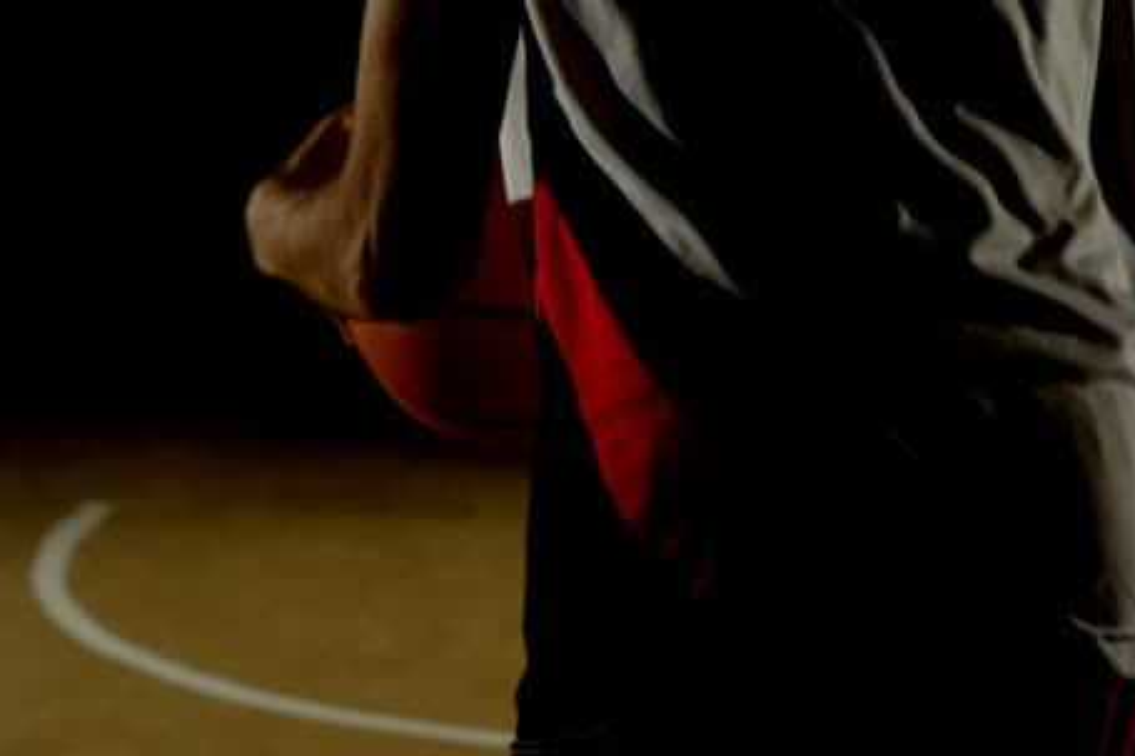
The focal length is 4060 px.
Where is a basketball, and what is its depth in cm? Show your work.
Pixel: (467, 348)
Endpoints: (437, 432), (502, 173)
Size in the image = sqrt((502 - 437)^2 + (432 - 173)^2) = 267 px
Real size: about 19.0 cm
Depth = focal length * real size / size in the image = 4060 * 19.0 / 267 = 288.9 cm
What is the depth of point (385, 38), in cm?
228.4
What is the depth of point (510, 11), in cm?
228.9
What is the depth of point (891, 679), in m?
2.35
